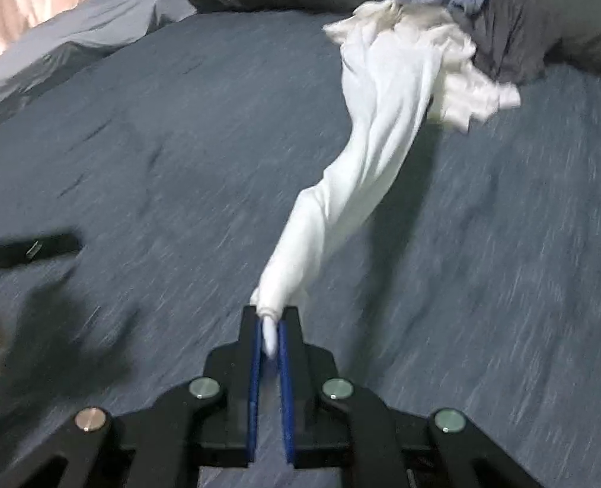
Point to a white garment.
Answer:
(379, 126)

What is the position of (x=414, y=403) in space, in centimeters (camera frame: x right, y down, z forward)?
(7.4, 10.1, 20.8)

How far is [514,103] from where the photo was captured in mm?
418

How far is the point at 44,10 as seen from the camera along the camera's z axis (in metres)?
1.115

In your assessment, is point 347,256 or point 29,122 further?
point 29,122

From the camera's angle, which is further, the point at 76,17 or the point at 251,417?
the point at 76,17

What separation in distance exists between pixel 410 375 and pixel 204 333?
0.149m

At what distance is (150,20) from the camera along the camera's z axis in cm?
88.5

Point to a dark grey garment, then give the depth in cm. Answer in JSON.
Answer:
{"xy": [505, 25], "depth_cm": 45.9}

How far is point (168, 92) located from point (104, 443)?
60.5 centimetres

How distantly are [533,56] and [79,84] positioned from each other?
944mm

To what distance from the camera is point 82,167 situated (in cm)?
43.2

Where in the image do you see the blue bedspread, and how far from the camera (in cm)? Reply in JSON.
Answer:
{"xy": [536, 263], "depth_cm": 26.0}

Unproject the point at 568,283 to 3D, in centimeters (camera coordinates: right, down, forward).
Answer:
(22.4, 3.6, 24.1)

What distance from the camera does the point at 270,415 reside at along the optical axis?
0.212 metres

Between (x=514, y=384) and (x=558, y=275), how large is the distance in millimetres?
108

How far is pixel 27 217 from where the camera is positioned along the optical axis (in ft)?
1.225

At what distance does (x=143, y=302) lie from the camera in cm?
27.8

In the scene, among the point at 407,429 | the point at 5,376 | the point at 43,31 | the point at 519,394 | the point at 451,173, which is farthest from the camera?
the point at 43,31

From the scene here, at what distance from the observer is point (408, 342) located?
0.236 meters
